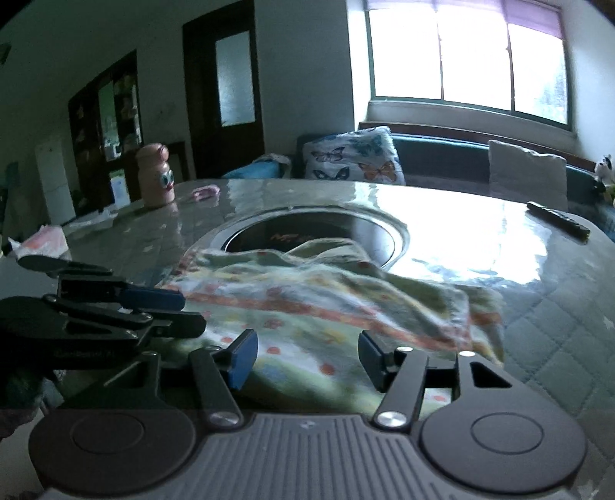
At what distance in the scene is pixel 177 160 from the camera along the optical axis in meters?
2.616

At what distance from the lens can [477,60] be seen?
1.747 meters

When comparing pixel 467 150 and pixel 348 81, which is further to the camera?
pixel 348 81

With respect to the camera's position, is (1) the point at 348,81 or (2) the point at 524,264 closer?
(2) the point at 524,264

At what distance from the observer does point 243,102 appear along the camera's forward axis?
7.969 feet

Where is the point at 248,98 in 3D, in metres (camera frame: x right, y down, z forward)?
(-0.577, -1.635, 2.394)

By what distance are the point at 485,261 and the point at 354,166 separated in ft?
4.845

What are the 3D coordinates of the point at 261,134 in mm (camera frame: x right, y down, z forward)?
(-424, -1213, 2401)

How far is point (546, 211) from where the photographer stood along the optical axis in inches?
17.12

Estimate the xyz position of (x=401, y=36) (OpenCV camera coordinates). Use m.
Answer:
(0.885, -2.164, 1.926)

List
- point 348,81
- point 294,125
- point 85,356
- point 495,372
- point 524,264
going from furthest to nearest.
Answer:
point 294,125 → point 348,81 → point 524,264 → point 85,356 → point 495,372

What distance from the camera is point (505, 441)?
3.9 centimetres

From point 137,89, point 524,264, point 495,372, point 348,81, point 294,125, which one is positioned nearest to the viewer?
point 495,372

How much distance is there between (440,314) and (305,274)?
0.402ft

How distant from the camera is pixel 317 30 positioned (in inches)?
63.20

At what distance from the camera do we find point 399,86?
220.9 cm

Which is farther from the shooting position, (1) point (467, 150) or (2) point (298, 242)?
(1) point (467, 150)

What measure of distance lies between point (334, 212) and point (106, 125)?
4.309 meters

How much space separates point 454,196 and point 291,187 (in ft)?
1.228

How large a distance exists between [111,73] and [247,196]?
381.1 centimetres

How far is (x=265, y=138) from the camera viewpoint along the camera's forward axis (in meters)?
2.203

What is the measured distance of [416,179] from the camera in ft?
5.772

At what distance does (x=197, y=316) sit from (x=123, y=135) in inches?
150.93
